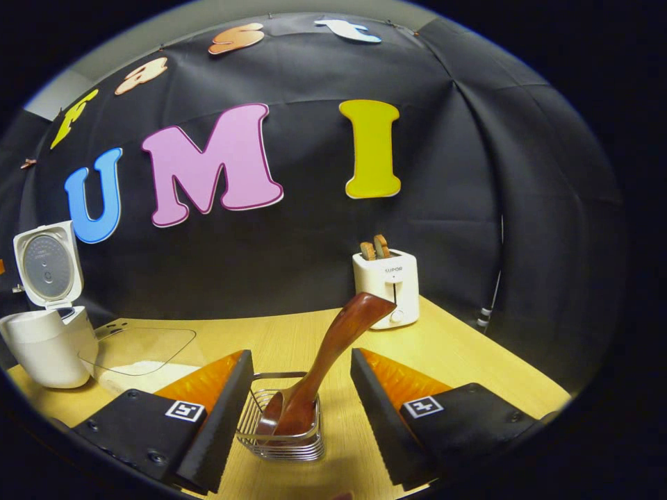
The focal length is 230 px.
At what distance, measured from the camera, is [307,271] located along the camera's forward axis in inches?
22.70

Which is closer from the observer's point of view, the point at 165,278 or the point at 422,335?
the point at 422,335

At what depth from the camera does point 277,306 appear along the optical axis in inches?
23.53

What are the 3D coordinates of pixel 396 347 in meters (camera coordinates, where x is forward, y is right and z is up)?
(0.371, 0.125, -0.203)

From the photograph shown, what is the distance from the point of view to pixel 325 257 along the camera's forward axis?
573mm

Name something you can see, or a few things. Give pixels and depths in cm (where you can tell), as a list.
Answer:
- wooden spoon [326,360]: 12.9 cm
- small wire chopstick holder [281,442]
- booth desk [458,347]: 32.1 cm
- white toaster [387,285]: 42.4 cm

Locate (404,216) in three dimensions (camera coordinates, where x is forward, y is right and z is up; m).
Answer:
(0.565, 0.189, 0.100)

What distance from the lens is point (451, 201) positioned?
0.53 metres

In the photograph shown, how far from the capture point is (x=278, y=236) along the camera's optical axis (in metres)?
0.53

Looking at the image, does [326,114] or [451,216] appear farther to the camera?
[451,216]

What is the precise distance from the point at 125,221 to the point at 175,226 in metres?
0.18

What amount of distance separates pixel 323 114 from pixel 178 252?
551mm

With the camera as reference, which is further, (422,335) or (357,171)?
(357,171)

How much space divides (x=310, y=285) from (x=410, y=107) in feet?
2.06

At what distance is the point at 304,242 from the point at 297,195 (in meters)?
0.13

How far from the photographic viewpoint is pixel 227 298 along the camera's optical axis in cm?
56.4

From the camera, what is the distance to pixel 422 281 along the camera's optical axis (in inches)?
23.59

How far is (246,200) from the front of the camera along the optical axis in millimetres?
478
